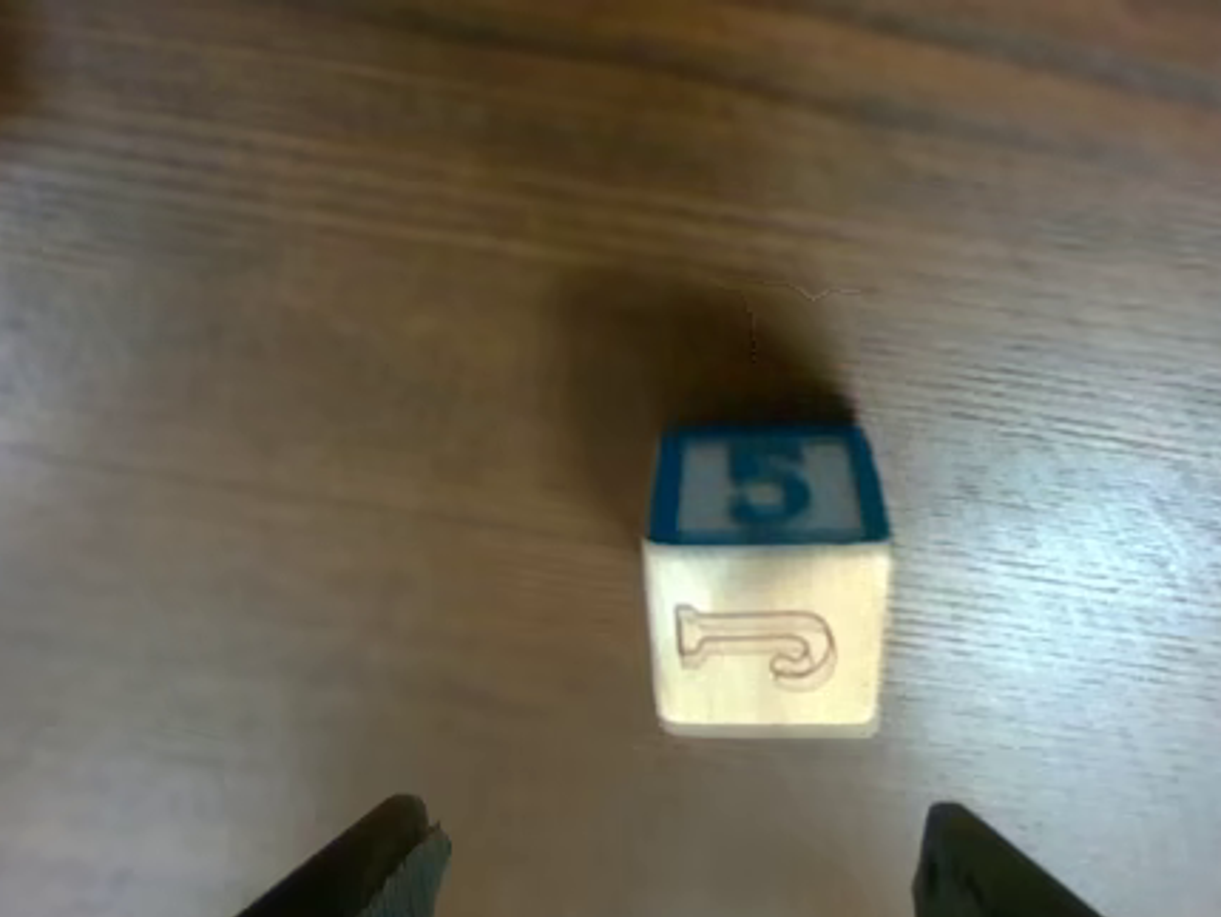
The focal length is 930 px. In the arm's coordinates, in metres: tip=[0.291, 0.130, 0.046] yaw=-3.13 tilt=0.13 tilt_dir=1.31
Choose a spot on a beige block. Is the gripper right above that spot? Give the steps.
Beige block: pixel (765, 611)
Spot straight below the gripper: (678, 664)
Error right in the picture ≈ 0.010 m
Error up in the picture ≈ 0.009 m
Picture right, in the arm's axes = (cos(yaw), sin(yaw)) = (cos(-3.13), sin(-3.13)) = (-1.000, -0.012)
Picture up, in the arm's axes = (-sin(yaw), cos(yaw)) = (0.012, -1.000)
Move = error right × picture right + error up × picture up = 0.010 × (-1.000, -0.012) + 0.009 × (0.012, -1.000) = (-0.010, -0.009) m
Goal = tip + move = (0.291, 0.130) + (-0.010, -0.009) = (0.281, 0.121) m
Length of the move = √((-0.010)² + (-0.009)²) = 0.013 m
Lined up (within 0.02 m)? 0.013 < 0.02, so yes
